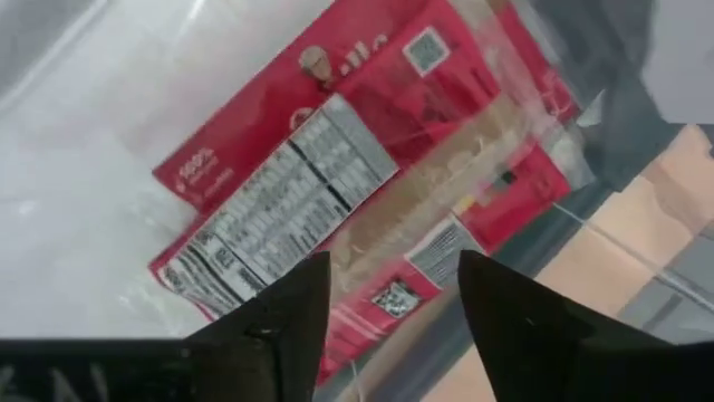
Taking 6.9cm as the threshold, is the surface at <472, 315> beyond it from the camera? yes
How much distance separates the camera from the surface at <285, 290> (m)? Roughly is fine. 0.08
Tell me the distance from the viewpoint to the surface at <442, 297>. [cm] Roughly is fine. 22
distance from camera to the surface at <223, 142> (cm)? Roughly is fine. 13
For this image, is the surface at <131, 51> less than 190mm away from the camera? yes
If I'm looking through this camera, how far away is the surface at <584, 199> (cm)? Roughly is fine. 22
